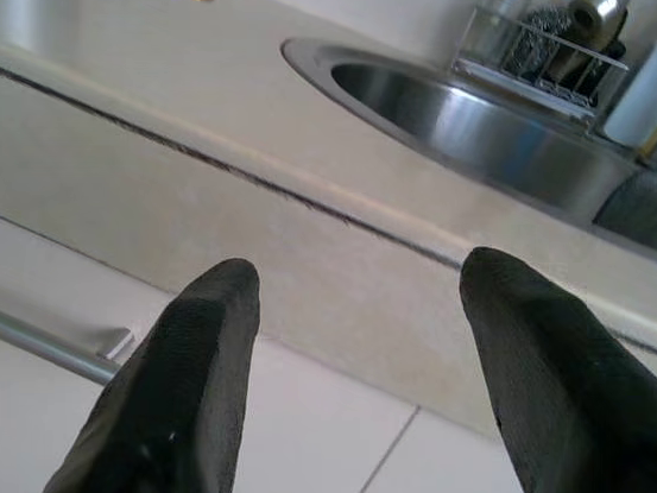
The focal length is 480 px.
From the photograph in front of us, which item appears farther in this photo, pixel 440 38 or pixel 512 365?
pixel 440 38

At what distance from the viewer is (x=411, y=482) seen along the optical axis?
261mm

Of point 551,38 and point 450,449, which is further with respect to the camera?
point 551,38

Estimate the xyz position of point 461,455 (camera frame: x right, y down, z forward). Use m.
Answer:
(0.066, 0.104, 0.242)

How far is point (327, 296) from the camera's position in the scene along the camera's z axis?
0.685ft

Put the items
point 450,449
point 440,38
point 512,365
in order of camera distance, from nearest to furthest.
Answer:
point 512,365
point 450,449
point 440,38

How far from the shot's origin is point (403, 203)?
0.20m

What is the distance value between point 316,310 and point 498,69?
0.55 m

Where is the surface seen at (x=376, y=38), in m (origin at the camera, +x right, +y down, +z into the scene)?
(0.069, -0.305, 0.703)

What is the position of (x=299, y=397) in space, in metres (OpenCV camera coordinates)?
(-0.015, 0.077, 0.247)

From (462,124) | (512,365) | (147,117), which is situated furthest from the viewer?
(462,124)

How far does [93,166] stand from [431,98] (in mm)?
471

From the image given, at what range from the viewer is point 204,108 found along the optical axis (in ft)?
0.71

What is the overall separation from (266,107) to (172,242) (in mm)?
86

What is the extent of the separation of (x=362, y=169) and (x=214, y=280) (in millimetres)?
141

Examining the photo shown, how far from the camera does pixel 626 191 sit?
0.55 m

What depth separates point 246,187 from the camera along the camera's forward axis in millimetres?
194

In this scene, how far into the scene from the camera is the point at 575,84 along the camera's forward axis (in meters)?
0.62

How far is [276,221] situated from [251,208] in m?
0.01

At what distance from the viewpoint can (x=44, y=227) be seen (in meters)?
0.23

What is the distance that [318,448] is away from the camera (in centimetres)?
26.4

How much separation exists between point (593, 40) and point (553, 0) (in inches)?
3.54
